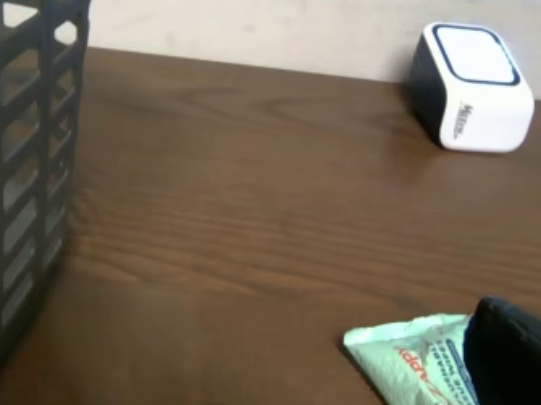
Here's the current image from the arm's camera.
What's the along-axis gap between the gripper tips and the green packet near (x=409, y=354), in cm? The axial distance from the jaws to the green packet near (x=409, y=354) is 12.3 cm.
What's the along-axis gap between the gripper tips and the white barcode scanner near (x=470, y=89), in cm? The axial distance from the jaws to the white barcode scanner near (x=470, y=89) is 37.0 cm.
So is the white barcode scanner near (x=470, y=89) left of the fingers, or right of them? From the hand's current position, the white barcode scanner near (x=470, y=89) is to the right.
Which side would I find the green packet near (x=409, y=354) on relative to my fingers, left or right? To line up with the green packet near (x=409, y=354), the gripper must shift right.
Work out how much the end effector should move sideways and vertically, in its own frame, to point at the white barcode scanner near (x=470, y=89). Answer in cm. The sideways and vertical offset from the gripper's axis to the white barcode scanner near (x=470, y=89) is 23.2 cm right and 9.3 cm down.
